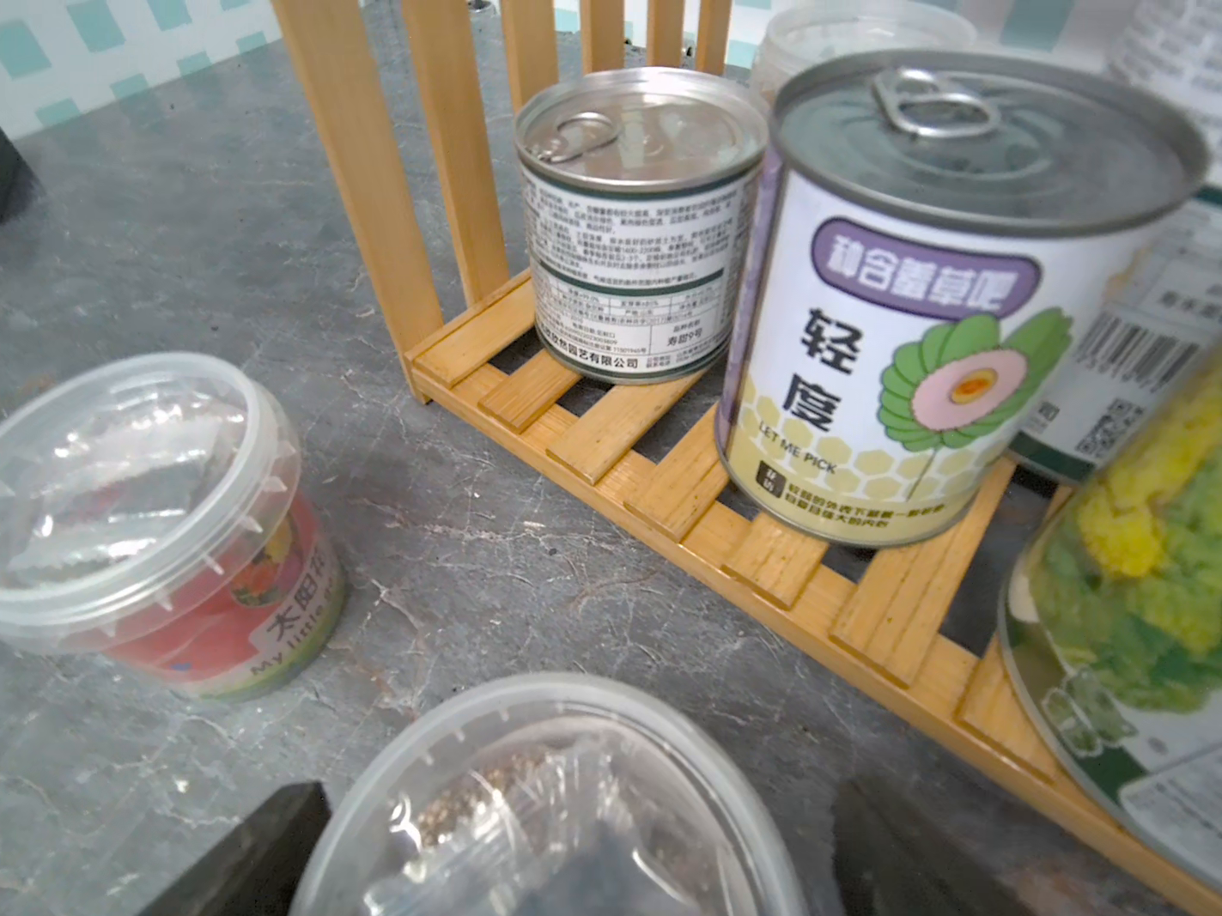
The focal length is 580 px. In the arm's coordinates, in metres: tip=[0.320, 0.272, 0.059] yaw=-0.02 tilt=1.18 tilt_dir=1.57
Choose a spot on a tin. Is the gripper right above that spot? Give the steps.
Tin: at (640, 144)
Going straight down, the gripper lands at: (583, 828)
Gap right in the image ≈ 0.019 m
Gap up in the image ≈ 0.162 m
Image right, in the arm's axes = (cos(yaw), sin(yaw)) = (cos(-0.02), sin(-0.02)) = (1.000, -0.020)
Image up, in the arm's axes = (-sin(yaw), cos(yaw)) = (0.020, 1.000)
Move = gap right × image right + gap up × image up = 0.019 × (1.000, -0.020) + 0.162 × (0.020, 1.000) = (0.022, 0.162) m
Target = tip + move = (0.320, 0.272) + (0.022, 0.162) = (0.342, 0.434) m
Distance to move = √(0.022² + 0.162²) = 0.163 m
Lined up (within 0.02 m)? 0.163 ≥ 0.02, so no
